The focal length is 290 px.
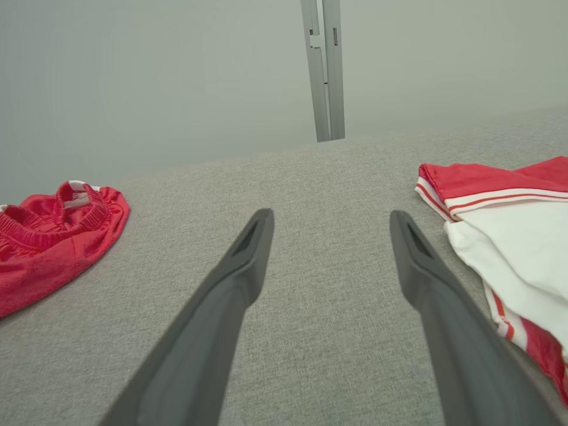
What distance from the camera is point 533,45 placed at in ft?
2.110

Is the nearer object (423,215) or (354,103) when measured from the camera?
(423,215)

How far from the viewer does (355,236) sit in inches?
9.77

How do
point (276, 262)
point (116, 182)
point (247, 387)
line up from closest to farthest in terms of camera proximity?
point (247, 387)
point (276, 262)
point (116, 182)

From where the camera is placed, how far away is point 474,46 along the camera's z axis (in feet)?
2.101

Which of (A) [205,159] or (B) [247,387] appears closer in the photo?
(B) [247,387]

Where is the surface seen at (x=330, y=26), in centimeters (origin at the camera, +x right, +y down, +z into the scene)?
(10.1, -41.0, 60.7)

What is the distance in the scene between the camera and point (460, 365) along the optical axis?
0.198 feet

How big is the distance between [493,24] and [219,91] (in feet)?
2.225

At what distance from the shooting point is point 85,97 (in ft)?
2.173

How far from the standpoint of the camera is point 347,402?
6.26 inches

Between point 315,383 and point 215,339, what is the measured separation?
0.422 ft

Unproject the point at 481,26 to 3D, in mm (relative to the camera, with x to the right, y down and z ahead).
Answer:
(473, -452, 616)

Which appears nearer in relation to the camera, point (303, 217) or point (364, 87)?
point (303, 217)

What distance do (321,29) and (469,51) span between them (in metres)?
0.381

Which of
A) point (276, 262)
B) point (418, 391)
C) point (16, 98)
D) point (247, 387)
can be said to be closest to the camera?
point (418, 391)

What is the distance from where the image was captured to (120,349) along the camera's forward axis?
0.211 metres

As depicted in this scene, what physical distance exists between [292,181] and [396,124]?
0.537m

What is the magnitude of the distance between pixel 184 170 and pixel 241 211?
17.4 centimetres

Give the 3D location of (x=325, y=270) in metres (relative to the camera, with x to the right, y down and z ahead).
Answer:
(0.033, 0.045, 0.227)

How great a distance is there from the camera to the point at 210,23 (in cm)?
59.6

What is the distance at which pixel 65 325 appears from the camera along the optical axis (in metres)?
0.235

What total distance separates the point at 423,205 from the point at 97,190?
37.4 cm
